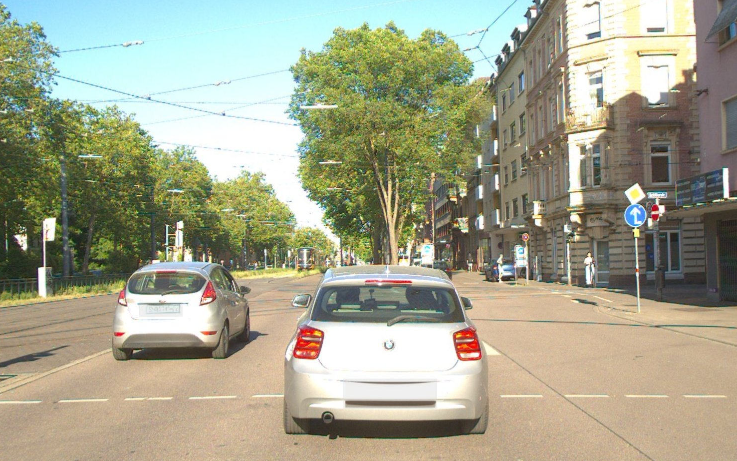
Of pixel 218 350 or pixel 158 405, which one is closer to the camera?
pixel 158 405

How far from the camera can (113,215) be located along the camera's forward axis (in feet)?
261

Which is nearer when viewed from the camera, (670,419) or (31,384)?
(670,419)

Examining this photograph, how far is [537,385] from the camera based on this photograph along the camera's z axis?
378 inches

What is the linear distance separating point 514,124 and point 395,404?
55.4 meters

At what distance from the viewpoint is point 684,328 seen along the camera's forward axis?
1710 cm

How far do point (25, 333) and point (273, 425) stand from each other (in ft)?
40.1

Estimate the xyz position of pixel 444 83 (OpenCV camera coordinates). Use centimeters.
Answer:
(545, -1006, 5785)

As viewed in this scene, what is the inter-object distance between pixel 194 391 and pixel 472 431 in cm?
408

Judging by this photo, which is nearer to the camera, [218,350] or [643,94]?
[218,350]

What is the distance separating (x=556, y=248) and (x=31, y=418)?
4354 centimetres

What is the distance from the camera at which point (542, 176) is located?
51.8 metres

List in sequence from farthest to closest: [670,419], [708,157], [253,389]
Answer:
[708,157], [253,389], [670,419]

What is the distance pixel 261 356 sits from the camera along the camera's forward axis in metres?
12.4

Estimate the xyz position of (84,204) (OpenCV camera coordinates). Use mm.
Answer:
(-26119, -2327, 75522)

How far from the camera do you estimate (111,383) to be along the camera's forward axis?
9996 millimetres

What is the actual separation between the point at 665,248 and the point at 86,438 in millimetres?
38538

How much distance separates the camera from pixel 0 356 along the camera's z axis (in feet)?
42.5

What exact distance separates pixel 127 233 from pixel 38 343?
6749 centimetres

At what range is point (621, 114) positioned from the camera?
41.0m

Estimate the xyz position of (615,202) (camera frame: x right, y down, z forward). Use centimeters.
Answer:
(1272, -141, 4104)

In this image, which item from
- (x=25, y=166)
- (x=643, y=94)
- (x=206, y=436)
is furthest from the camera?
(x=25, y=166)

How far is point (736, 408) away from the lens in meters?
8.04
